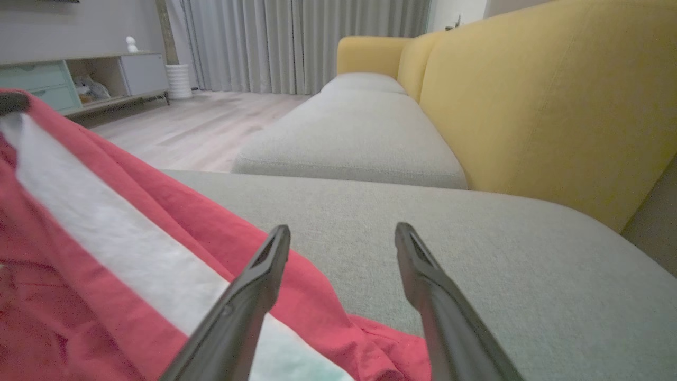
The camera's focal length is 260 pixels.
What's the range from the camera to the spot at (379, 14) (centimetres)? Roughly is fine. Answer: 296 centimetres from the camera.
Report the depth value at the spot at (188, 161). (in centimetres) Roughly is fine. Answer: The spot at (188, 161) sits about 142 centimetres away.
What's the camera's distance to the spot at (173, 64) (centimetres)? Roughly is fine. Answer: About 277 centimetres.
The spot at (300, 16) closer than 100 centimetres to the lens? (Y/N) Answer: N.
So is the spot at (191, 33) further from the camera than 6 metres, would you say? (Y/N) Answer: N.
